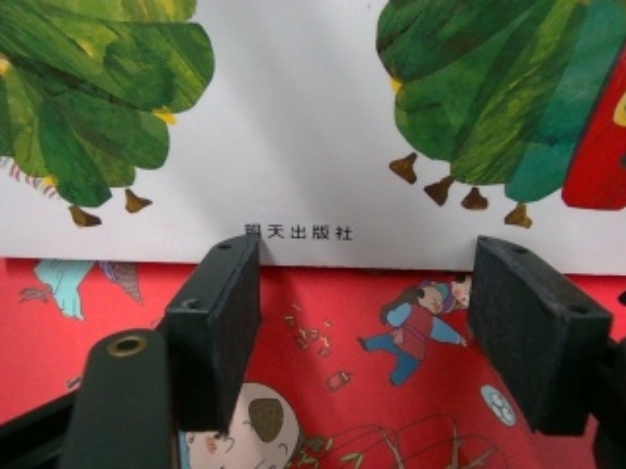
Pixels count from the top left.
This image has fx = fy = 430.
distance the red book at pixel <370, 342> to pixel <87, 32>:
9 centimetres.
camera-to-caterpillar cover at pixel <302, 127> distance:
8 centimetres.
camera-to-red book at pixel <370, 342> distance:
10 centimetres.
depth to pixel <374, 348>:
10 centimetres.
